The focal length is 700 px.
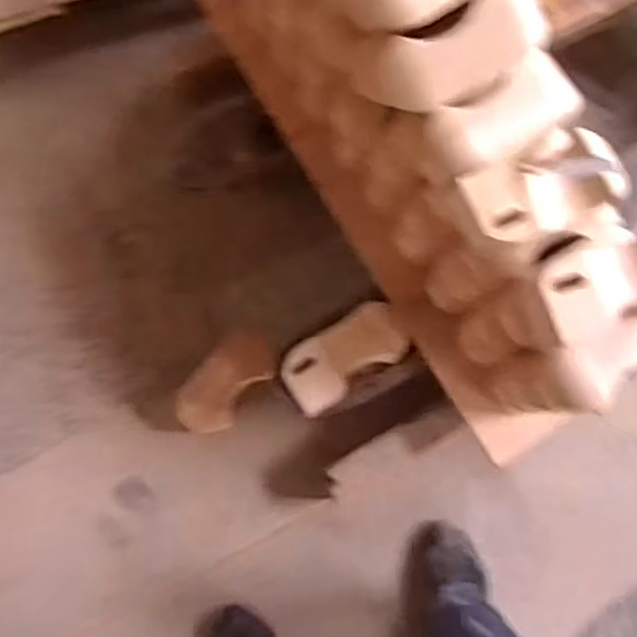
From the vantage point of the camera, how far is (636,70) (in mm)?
1327

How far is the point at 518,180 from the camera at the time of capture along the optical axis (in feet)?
2.477

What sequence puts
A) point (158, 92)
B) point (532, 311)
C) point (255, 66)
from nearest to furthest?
1. point (532, 311)
2. point (255, 66)
3. point (158, 92)

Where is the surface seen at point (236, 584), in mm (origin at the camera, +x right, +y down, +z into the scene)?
(-129, 424, 1180)

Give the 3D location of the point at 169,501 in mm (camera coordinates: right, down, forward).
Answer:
(-240, 295, 1195)

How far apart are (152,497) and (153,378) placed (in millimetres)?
192

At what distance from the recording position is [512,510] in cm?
119.1

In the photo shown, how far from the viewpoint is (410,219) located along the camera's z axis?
3.196 ft

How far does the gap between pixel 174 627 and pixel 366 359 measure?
531 mm

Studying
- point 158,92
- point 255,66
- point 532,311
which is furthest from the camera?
point 158,92

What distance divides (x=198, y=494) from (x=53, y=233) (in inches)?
20.81

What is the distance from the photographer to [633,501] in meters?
1.211

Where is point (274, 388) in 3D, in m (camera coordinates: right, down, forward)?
(-0.071, 0.114, 1.177)

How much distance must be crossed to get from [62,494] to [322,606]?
46.5cm

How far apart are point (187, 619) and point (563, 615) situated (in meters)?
0.607

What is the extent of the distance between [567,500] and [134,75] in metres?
1.112

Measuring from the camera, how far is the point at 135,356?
123.8 cm

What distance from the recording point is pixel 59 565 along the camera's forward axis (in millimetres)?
1211

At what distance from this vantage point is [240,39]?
3.662 feet

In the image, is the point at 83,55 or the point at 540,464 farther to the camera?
the point at 83,55

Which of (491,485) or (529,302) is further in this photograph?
(491,485)

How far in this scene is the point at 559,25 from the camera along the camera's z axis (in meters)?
1.185

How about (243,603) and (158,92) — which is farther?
(158,92)
